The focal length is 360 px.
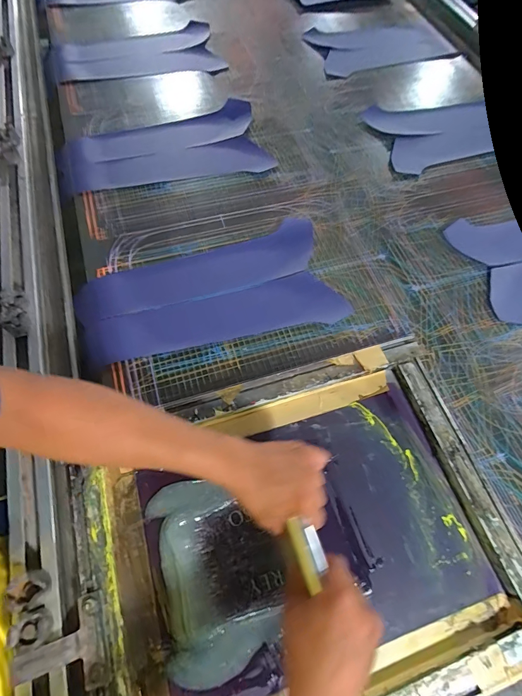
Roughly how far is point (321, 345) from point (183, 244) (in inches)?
12.81

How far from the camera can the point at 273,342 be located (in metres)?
0.601

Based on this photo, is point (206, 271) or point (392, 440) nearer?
point (392, 440)

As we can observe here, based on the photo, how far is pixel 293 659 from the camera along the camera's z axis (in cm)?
30.9

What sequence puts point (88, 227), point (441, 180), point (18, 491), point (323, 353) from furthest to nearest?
point (441, 180), point (88, 227), point (323, 353), point (18, 491)

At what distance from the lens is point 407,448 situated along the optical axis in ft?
1.743

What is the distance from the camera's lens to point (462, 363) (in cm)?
60.1

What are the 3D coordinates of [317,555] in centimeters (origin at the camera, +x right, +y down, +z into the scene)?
(5.8, 21.2, 36.8)

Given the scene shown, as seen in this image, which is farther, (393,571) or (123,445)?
(393,571)

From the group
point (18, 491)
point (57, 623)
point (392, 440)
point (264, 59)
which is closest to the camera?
point (57, 623)

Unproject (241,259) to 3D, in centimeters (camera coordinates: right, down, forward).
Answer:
(-3.6, -16.4, 66.3)

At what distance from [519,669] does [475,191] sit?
0.806m

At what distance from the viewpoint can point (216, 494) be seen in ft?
1.588

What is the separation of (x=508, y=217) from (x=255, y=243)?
1.735ft

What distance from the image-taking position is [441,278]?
67.8 cm

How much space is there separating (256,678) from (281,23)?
1510 mm

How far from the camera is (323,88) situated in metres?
0.938

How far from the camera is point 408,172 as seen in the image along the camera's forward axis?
80.1 cm

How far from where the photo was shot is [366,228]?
28.61 inches

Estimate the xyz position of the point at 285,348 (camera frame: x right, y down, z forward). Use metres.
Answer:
(0.041, 0.001, 0.597)

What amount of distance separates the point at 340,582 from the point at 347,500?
16.2cm

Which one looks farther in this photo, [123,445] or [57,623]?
[57,623]

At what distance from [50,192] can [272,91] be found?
0.586 meters
